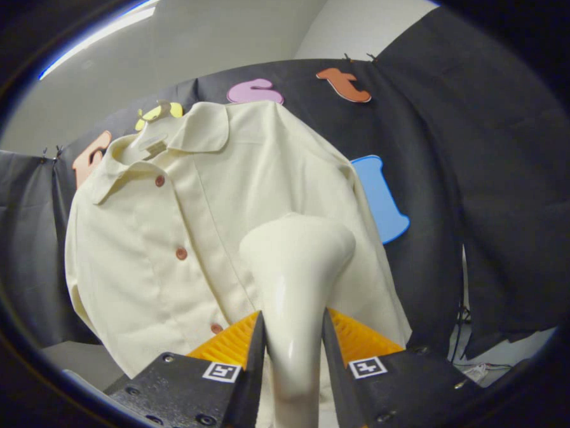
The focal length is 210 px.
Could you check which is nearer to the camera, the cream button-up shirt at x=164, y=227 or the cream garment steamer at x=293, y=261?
The cream garment steamer

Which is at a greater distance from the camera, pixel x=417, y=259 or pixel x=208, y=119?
Pixel x=417, y=259

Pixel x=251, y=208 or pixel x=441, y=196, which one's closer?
Pixel x=251, y=208

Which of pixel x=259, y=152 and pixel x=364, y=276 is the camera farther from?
Pixel x=259, y=152

